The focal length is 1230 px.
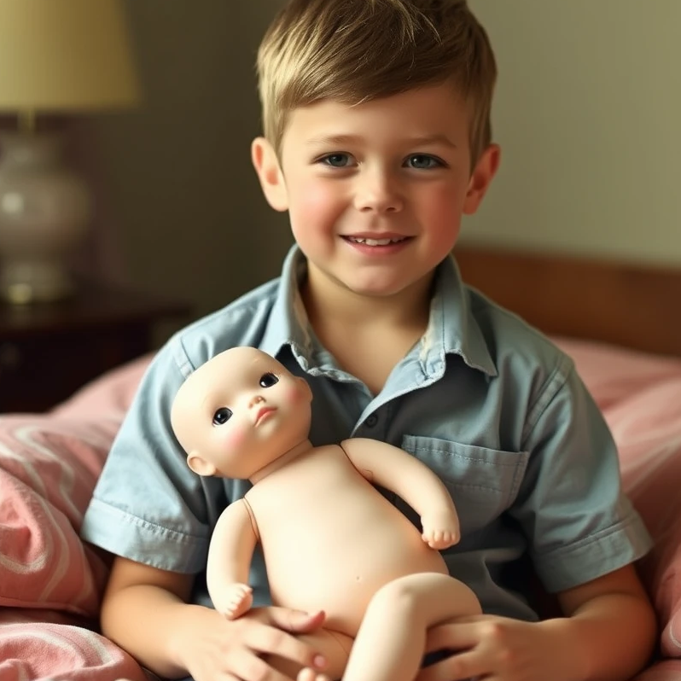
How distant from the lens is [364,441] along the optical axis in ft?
3.44

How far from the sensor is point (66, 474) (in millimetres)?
1244

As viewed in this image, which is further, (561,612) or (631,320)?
(631,320)

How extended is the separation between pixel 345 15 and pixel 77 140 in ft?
4.49

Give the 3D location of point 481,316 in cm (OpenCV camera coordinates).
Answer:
(14, -2, 120)

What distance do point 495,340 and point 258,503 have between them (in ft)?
0.98

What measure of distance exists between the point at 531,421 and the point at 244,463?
281 millimetres

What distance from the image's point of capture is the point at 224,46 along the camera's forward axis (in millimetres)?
2643

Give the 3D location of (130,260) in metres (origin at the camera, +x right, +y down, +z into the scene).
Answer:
(-0.44, -0.17, 2.61)

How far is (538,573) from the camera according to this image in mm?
1149

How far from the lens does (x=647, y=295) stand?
1.98m

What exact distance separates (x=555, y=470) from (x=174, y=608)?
0.36 meters

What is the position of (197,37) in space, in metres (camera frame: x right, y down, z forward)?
(-0.30, -0.63, 2.60)

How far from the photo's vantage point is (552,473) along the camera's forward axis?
3.65 ft

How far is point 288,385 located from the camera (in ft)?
3.32

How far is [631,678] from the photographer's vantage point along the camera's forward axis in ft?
3.61

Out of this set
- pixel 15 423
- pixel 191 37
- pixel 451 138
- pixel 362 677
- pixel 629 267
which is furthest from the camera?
pixel 191 37

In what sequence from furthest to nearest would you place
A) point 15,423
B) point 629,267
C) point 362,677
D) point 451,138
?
point 629,267 → point 15,423 → point 451,138 → point 362,677

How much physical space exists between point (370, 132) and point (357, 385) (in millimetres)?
234

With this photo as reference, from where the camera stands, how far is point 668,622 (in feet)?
3.68

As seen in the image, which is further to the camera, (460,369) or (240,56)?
(240,56)

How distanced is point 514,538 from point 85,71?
119cm

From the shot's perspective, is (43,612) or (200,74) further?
(200,74)
